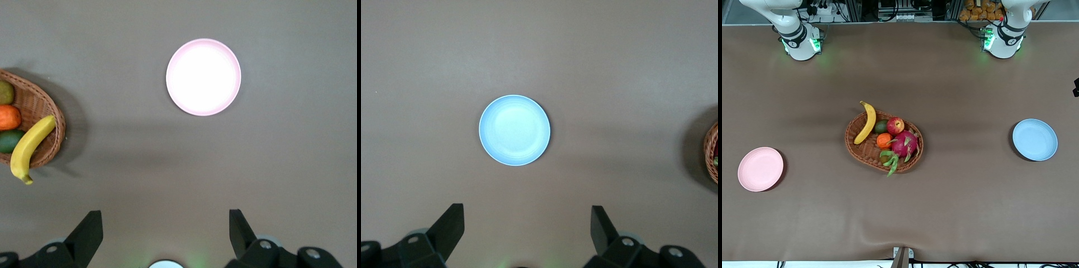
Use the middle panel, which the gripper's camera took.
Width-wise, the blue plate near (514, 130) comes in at twenty centimetres.
